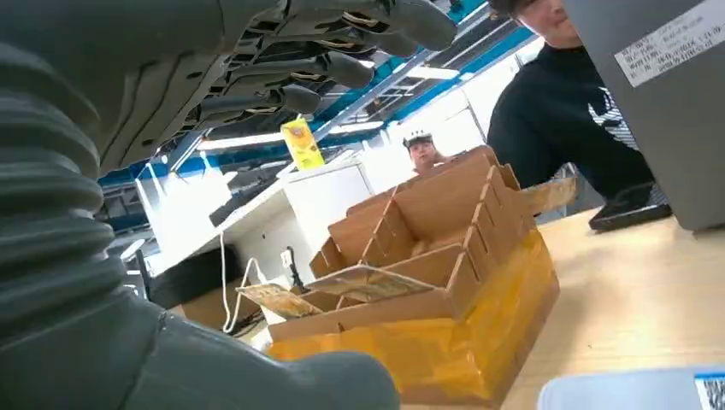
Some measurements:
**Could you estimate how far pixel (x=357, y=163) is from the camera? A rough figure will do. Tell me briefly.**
Pixel (x=357, y=163) has a depth from the camera of 74 cm.

